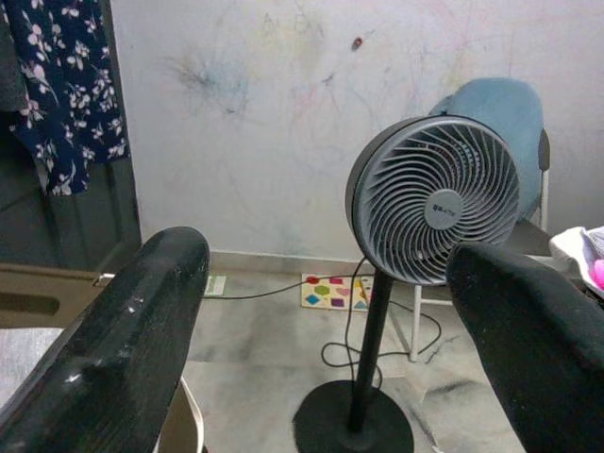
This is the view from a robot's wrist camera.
- the surface at (483, 263) vs the surface at (46, 284) closest: The surface at (483, 263).
- the surface at (410, 37) depth estimate: 116.2 centimeters.
- the surface at (376, 252) depth: 58.9 centimeters.
- the surface at (375, 158) distance from viewpoint: 54.4 centimeters.
- further back: the surface at (512, 193) or the surface at (170, 400): The surface at (512, 193).
- the surface at (170, 400) / the surface at (375, 158) distance: 50.0 centimeters.
